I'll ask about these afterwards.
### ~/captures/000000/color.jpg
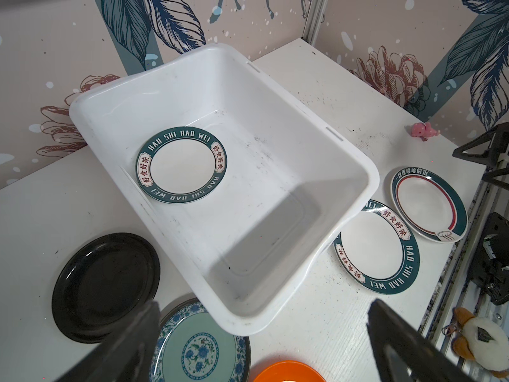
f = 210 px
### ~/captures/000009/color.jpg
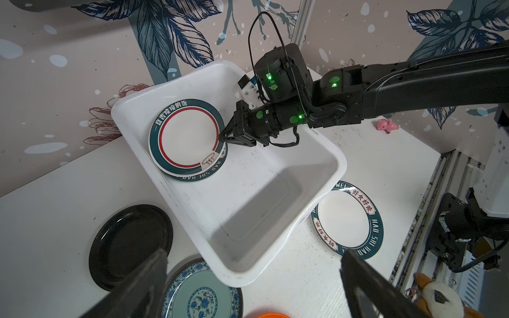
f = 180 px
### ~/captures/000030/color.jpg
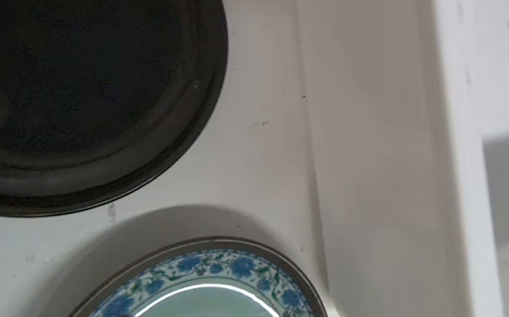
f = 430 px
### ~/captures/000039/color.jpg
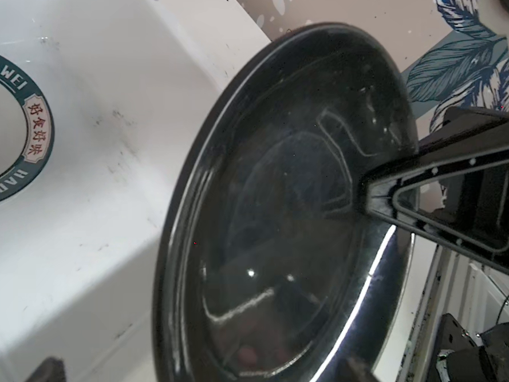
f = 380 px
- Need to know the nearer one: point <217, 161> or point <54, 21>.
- point <217, 161>
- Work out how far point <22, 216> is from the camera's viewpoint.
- around 34.6 cm
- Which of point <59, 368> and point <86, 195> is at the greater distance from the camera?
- point <86, 195>
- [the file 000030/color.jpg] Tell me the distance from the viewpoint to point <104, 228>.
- around 22.9 cm
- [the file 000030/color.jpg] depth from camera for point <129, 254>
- around 23.3 cm
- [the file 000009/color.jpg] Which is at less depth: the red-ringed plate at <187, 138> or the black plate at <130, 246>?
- the black plate
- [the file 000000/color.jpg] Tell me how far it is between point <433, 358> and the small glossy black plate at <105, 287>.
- around 42.6 cm
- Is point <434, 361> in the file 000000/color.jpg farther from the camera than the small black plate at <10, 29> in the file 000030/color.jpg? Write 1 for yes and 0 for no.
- 0
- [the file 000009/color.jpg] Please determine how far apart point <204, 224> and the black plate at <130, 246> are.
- around 14.7 cm
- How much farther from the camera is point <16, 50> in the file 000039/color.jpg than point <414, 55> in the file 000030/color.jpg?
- 28.0 cm
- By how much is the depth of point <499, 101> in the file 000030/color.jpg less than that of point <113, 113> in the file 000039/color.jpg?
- 12.9 cm
